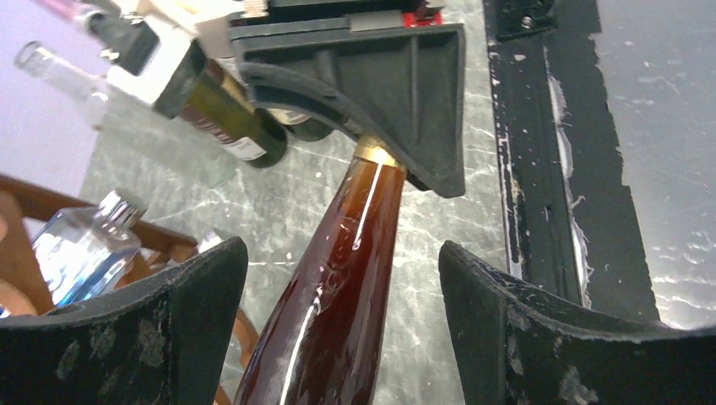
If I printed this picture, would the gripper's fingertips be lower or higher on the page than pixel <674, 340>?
higher
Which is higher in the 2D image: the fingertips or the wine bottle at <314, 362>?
the fingertips
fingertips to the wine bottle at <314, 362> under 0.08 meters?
yes
